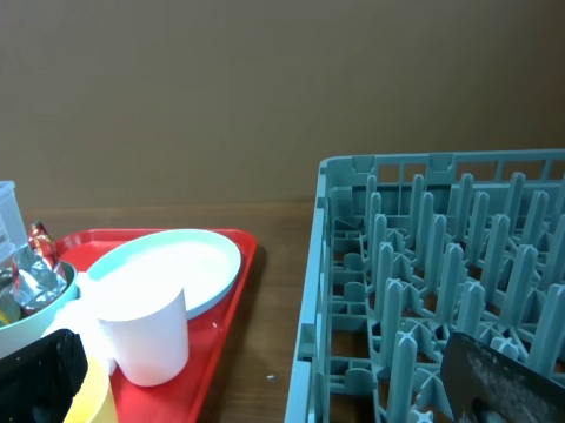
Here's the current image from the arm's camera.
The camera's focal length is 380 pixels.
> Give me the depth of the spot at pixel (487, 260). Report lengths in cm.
37.1 cm
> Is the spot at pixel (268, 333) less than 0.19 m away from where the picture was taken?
no
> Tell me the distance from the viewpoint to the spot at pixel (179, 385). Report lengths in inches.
12.3 in
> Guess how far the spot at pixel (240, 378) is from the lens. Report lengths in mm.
319 mm
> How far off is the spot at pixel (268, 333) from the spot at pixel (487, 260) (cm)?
21.9 cm
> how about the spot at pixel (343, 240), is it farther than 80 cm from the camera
no
